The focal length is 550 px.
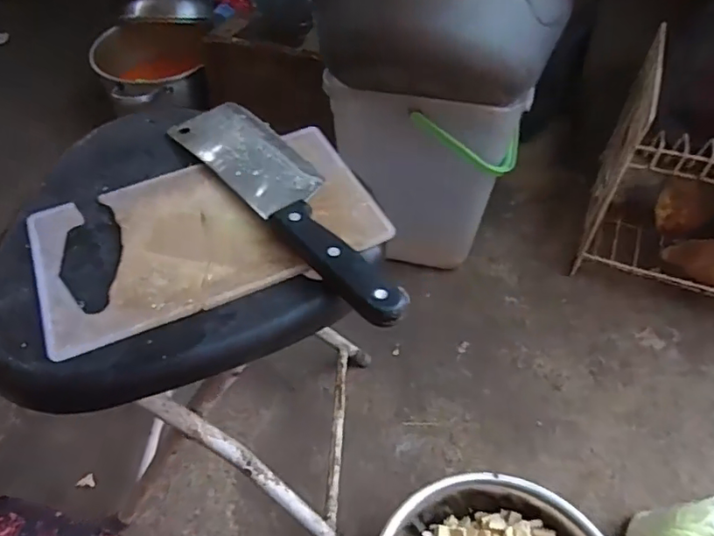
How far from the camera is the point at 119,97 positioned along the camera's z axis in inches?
40.61

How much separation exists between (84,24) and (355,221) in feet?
6.188

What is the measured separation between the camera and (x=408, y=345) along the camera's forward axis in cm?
85.5

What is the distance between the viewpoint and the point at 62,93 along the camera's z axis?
5.800 feet

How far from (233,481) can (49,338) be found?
46.5 centimetres

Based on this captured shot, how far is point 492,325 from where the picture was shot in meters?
0.873

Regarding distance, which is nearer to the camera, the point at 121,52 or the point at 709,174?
the point at 709,174

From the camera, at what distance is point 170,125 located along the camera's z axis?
0.475 m

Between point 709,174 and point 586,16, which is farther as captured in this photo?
point 586,16

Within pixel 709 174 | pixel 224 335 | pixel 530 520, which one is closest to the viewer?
pixel 224 335

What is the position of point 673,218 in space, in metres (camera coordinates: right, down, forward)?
(0.481, -0.076, 0.879)

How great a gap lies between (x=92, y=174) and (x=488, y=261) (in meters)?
0.680

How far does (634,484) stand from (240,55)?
2.998 feet

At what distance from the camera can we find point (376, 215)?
402 millimetres

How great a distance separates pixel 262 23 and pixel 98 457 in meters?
0.795

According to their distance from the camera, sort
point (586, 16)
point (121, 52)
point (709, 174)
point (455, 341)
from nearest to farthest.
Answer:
point (709, 174), point (455, 341), point (586, 16), point (121, 52)

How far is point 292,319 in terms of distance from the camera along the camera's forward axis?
36.2cm

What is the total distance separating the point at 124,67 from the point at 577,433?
1.152 m

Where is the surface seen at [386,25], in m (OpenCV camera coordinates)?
(0.029, -0.249, 0.567)

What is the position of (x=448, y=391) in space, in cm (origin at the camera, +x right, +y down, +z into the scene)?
(13.1, 17.9, 81.6)

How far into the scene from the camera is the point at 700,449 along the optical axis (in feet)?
2.465

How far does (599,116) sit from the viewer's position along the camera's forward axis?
40.57 inches

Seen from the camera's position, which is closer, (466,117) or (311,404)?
(466,117)
